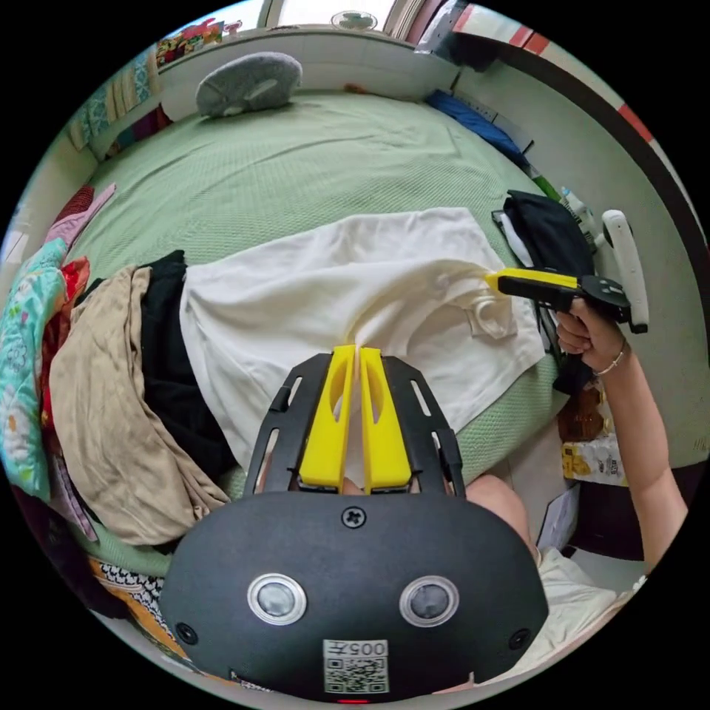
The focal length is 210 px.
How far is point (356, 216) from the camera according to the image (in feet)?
1.05

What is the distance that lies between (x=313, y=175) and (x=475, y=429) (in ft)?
1.96

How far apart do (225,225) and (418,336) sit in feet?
1.28

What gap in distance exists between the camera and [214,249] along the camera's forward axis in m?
0.27

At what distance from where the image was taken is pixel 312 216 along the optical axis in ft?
1.04

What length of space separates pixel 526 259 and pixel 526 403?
0.32m

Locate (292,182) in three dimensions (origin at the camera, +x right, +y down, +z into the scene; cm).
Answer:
(-13.8, -37.4, 32.8)

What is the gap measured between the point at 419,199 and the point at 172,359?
565 millimetres

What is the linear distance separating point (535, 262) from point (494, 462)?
17.08 inches

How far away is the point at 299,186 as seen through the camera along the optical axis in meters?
0.33

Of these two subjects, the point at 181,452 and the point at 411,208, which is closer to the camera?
the point at 181,452

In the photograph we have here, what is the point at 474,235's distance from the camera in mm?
372

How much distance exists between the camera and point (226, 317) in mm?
243

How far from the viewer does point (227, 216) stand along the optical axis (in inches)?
11.29

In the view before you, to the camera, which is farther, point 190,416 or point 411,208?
point 411,208

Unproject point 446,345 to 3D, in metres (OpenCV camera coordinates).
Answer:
(0.143, -0.026, 0.322)

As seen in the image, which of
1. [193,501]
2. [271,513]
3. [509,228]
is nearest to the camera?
[271,513]

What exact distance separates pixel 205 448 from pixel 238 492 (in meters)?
0.08

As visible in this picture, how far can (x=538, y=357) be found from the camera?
1.102 ft

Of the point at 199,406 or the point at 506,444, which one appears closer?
the point at 199,406

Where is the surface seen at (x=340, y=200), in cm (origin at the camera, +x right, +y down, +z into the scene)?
(-3.5, -31.4, 33.5)

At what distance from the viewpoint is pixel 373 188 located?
0.36 meters

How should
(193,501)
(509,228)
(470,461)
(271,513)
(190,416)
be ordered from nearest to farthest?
(271,513), (193,501), (190,416), (470,461), (509,228)
